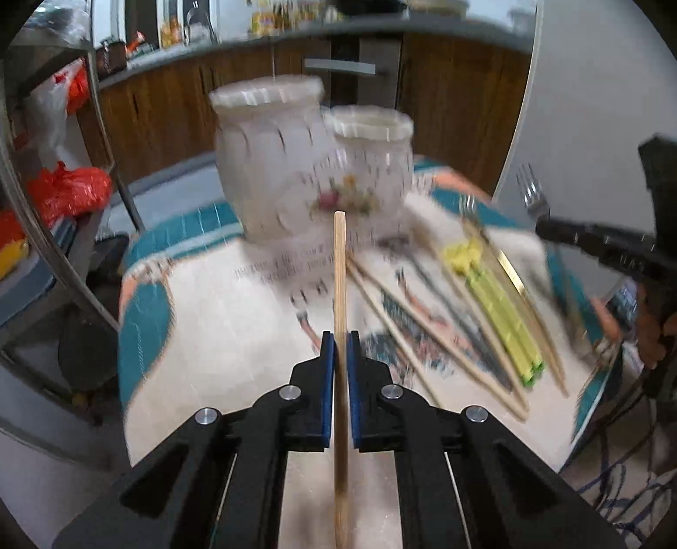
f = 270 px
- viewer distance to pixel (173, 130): 45.8in
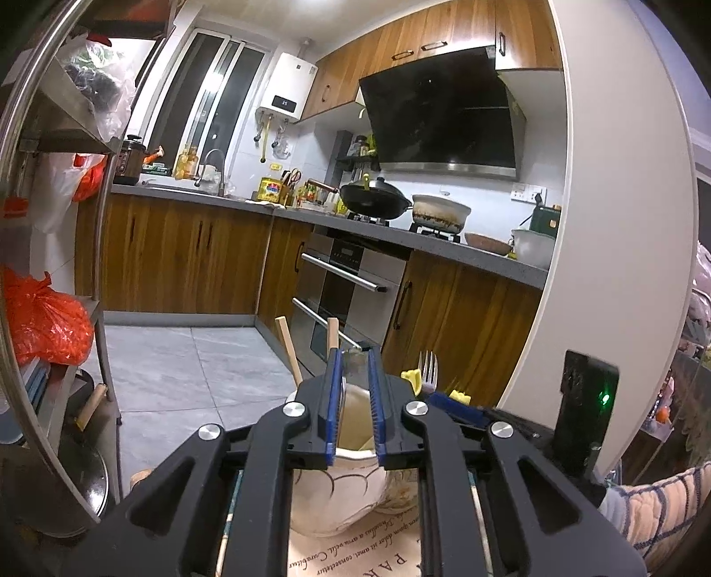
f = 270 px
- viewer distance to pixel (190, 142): 62.0in
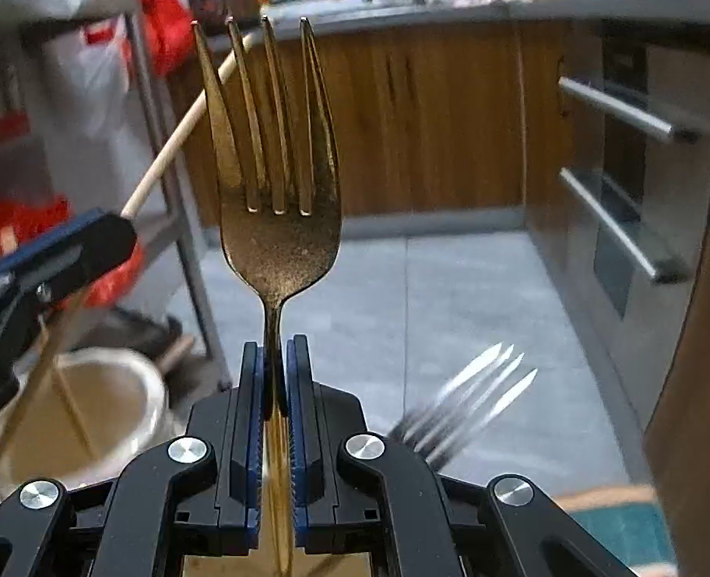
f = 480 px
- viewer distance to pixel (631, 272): 30.3in
